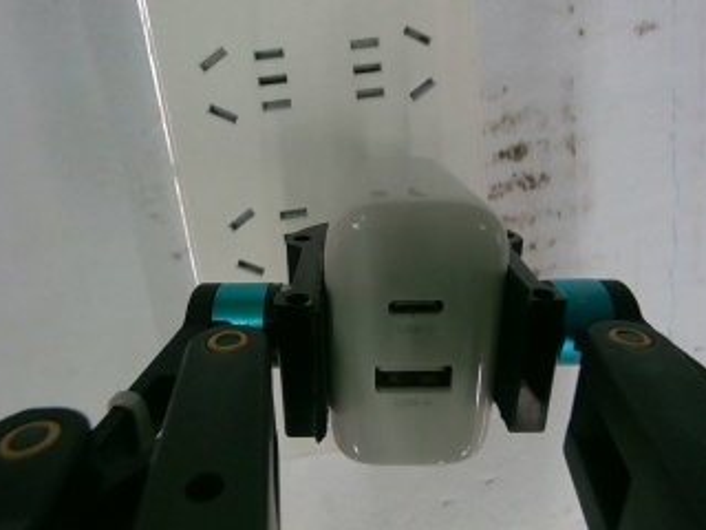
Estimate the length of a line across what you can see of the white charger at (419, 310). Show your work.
True size: about 3.1 cm
Edges: (332, 310), (499, 310)
Apparent size = 499 - 332 = 167 px
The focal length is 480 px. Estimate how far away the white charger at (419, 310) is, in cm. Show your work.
Distance = focal length * true size / apparent size = 480 * 3.1 / 167 = 8.9 cm
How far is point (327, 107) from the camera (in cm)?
12.8
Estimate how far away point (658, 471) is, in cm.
5.2
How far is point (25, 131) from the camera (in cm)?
14.7
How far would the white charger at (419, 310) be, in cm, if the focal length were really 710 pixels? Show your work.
Distance = focal length * true size / apparent size = 710 * 3.1 / 167 = 13.2 cm
